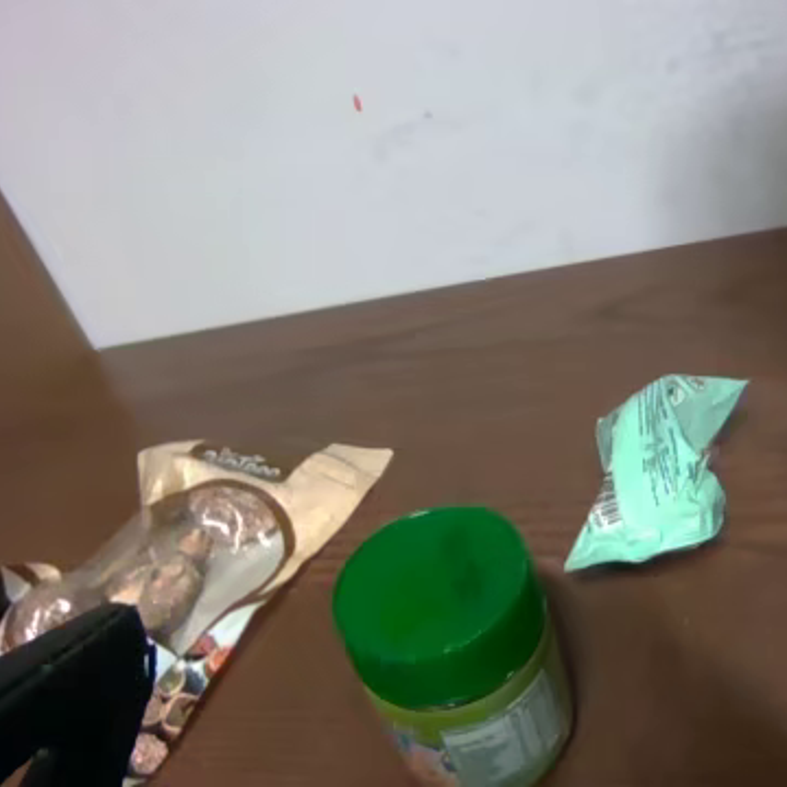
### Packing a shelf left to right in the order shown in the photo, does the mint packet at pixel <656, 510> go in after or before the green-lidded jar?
after

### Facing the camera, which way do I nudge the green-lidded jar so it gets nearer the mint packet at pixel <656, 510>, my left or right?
left

